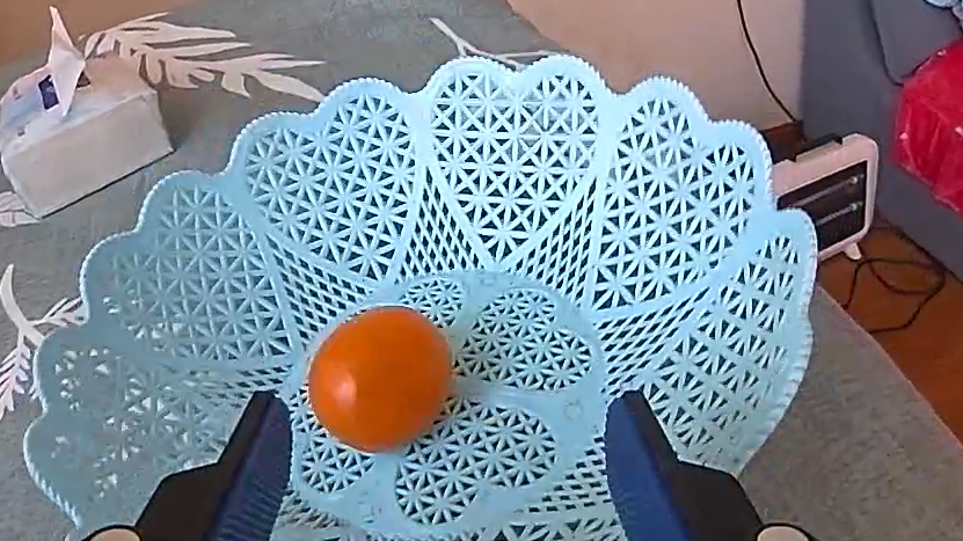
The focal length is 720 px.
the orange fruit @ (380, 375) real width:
4.3 cm
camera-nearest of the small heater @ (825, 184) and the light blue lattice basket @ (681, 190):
The light blue lattice basket
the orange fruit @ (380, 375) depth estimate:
18.7 cm
